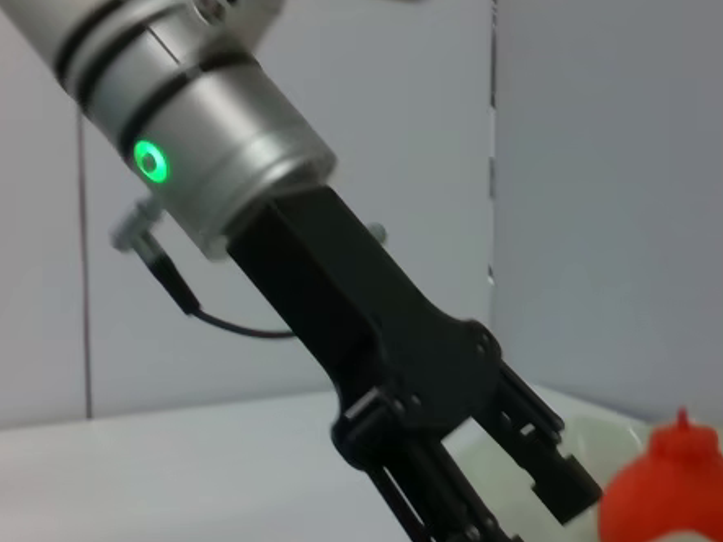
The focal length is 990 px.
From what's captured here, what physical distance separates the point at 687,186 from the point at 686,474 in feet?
1.14

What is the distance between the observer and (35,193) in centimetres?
83.6

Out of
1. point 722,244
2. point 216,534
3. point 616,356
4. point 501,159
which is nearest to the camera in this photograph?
point 216,534

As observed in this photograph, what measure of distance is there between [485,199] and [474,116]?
0.09m

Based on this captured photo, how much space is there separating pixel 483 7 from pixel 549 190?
8.08 inches

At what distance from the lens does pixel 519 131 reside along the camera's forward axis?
97.9cm

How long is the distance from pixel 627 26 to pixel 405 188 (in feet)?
0.87

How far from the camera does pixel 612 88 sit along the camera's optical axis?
85.8 cm

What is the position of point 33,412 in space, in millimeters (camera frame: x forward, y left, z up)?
(852, 273, -118)

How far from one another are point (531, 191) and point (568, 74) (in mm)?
123

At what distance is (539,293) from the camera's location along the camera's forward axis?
0.97 meters

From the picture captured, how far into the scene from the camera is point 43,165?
836 mm

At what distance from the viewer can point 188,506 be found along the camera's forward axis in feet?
2.10

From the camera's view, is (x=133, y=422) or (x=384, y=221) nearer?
(x=133, y=422)

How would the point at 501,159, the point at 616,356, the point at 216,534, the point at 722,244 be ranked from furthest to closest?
1. the point at 501,159
2. the point at 616,356
3. the point at 722,244
4. the point at 216,534

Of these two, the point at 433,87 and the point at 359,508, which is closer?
the point at 359,508

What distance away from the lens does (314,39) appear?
92.4 centimetres

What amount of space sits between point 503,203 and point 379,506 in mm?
460

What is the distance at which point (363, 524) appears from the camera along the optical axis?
1.972 feet

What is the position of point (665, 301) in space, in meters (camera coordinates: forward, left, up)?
(0.815, -0.254, -0.025)

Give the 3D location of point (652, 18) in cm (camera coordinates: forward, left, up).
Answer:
(81.2, -24.1, 21.0)

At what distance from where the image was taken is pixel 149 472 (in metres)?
0.71

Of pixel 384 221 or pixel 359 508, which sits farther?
pixel 384 221
